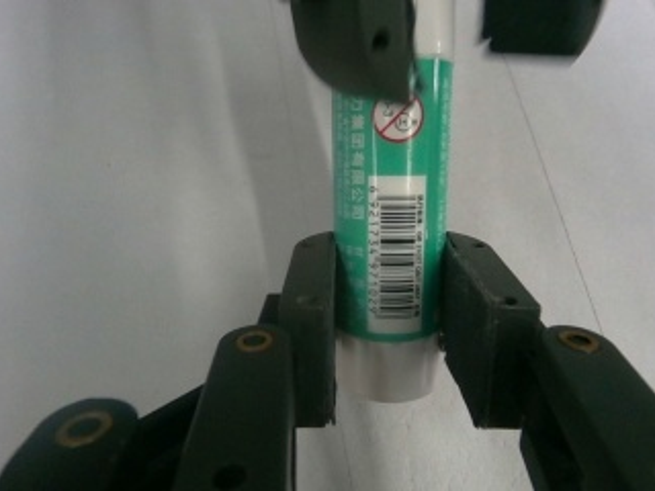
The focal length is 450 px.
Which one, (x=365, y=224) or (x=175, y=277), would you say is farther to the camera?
(x=175, y=277)

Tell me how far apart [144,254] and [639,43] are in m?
0.23

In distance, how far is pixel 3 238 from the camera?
0.12 metres

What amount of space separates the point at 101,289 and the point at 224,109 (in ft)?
0.22

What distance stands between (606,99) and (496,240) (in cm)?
9.0

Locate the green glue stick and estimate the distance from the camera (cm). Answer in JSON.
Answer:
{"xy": [387, 205], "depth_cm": 7.9}

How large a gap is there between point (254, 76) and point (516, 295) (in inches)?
4.71

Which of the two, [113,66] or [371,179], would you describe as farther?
[113,66]

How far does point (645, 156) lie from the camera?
17.3 cm

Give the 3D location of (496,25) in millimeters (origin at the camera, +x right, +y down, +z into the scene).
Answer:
(36, -47, 92)

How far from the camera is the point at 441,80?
7.5cm

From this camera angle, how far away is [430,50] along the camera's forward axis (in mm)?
73

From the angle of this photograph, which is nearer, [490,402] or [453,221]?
[490,402]

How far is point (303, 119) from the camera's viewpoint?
5.94 inches

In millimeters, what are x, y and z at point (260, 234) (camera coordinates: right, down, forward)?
(-20, -3, 135)

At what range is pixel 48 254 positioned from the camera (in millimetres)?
123

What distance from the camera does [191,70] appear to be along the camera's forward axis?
150 mm

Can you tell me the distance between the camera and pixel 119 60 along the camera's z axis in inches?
5.77
